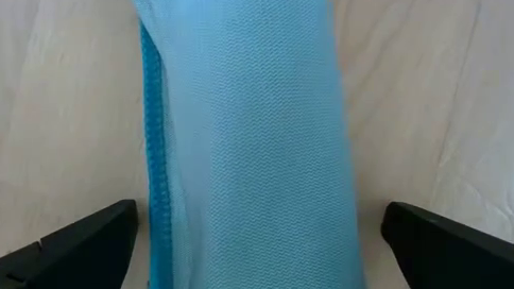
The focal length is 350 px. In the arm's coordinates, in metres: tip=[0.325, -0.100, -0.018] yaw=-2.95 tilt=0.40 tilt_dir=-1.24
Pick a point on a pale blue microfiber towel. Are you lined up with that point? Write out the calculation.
Pale blue microfiber towel: at (259, 288)
Spot straight below the gripper: (261, 222)
Gap right in the picture ≈ -0.001 m
Gap up in the picture ≈ -0.016 m
Picture right, in the arm's axes = (cos(yaw), sin(yaw)) = (cos(-2.95), sin(-2.95)) = (-0.982, -0.190)
Picture up, in the arm's axes = (-sin(yaw), cos(yaw)) = (0.190, -0.982)
Move = gap right · picture right + gap up · picture up = -0.001 · (-0.982, -0.190) + (-0.016) · (0.190, -0.982) = (-0.002, 0.016) m
Goal = tip + move = (0.325, -0.100) + (-0.002, 0.016) = (0.323, -0.084) m
Distance to move = √((-0.002)² + 0.016²) = 0.016 m
Lined up (within 0.02 m)? 0.016 < 0.02, so yes
